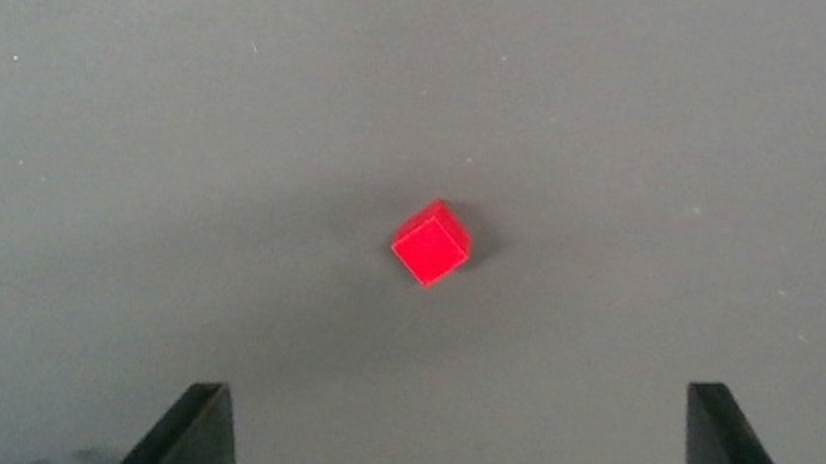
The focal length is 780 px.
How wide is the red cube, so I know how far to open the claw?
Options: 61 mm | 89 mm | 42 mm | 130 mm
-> 42 mm
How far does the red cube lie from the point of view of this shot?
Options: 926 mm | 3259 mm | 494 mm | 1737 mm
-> 494 mm
